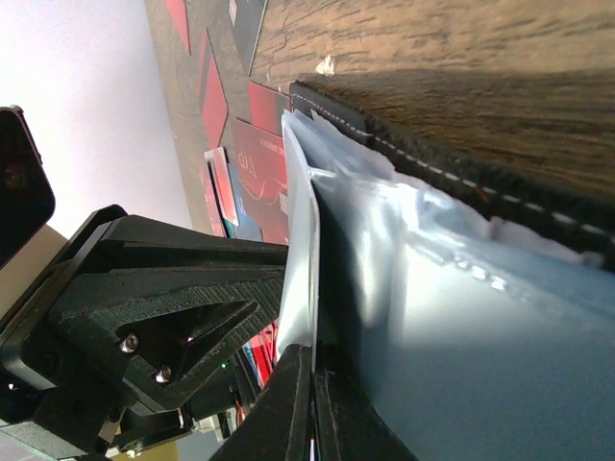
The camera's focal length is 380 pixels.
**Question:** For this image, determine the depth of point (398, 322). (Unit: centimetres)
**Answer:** 6.9 cm

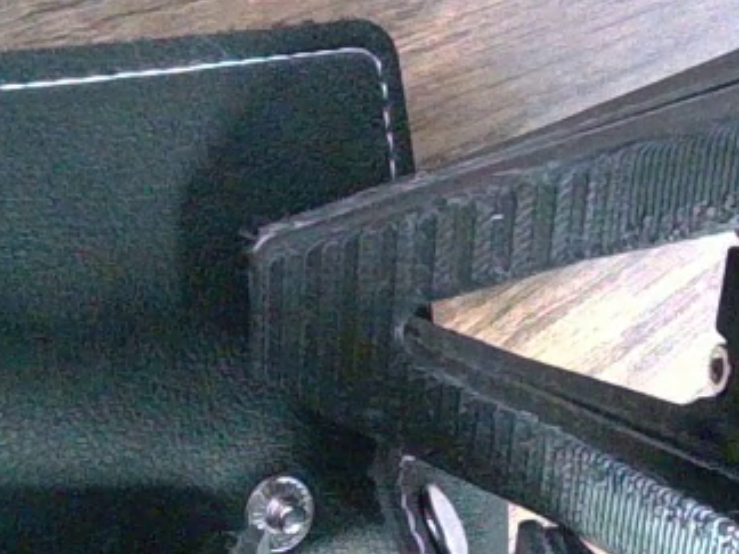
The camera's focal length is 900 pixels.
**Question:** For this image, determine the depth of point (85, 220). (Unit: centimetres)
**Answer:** 8.8 cm

